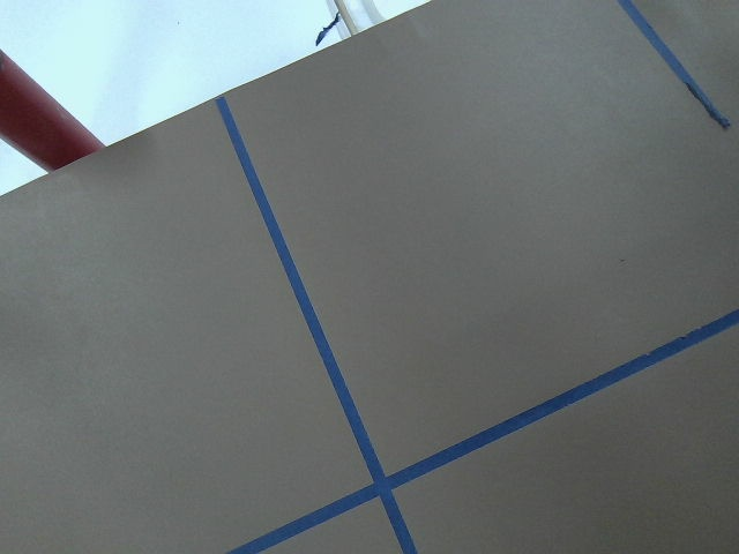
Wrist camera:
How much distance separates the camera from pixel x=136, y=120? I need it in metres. 0.661m
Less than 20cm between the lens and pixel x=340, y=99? No
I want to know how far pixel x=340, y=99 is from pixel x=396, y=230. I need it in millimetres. 149mm
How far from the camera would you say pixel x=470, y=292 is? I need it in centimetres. 45.6cm
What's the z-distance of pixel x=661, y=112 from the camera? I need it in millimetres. 485mm
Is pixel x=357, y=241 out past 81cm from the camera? No
